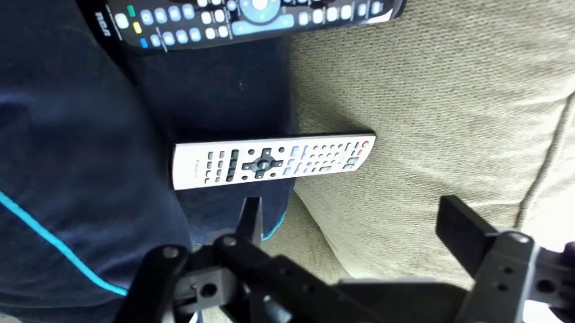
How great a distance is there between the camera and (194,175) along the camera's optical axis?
273mm

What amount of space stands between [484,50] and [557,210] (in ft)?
0.645

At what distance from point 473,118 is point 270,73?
0.557ft

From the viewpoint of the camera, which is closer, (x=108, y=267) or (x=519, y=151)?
(x=108, y=267)

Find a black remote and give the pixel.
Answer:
(251, 19)

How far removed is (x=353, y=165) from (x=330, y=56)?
107 mm

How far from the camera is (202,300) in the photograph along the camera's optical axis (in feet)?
0.369

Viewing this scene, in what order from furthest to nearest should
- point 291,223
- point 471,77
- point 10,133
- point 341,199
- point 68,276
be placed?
1. point 291,223
2. point 341,199
3. point 471,77
4. point 68,276
5. point 10,133

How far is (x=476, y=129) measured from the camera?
0.272m

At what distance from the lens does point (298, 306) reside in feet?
0.260

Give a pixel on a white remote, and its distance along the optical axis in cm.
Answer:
(273, 161), 29.9 cm

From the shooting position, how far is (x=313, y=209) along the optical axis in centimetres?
46.9

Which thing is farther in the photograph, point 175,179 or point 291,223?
point 291,223

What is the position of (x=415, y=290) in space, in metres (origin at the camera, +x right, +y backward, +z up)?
(0.035, -0.092, -0.036)

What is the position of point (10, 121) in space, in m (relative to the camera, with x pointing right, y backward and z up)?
(-0.136, -0.161, 0.021)

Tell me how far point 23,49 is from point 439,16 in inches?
10.10

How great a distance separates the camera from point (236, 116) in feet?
0.932

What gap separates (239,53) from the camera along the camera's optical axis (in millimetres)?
249

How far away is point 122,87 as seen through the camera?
22.1 cm
